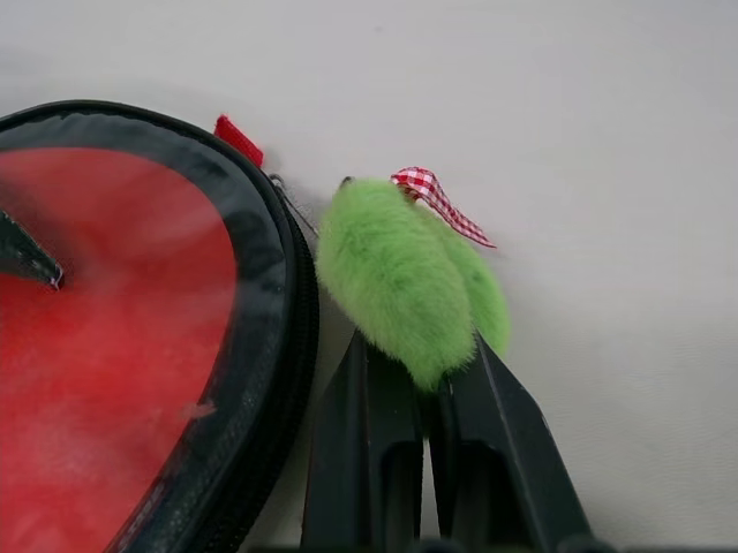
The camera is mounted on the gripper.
depth to the green zipper tag near column 398, row 278 ... 68mm
distance the spot at pixel column 93, row 520 to the spot at pixel column 218, row 174 ... 88mm
estimated 3D distance, the spot at pixel column 150, row 319 to the green zipper tag near column 398, row 278 ... 72mm
sensor-to-spot at pixel column 340, row 239 distance ... 72mm
farther from camera (the spot at pixel column 93, row 520 vs the spot at pixel column 150, row 319) ... the spot at pixel column 150, row 319
measured depth of the spot at pixel column 166, row 195 ... 134mm
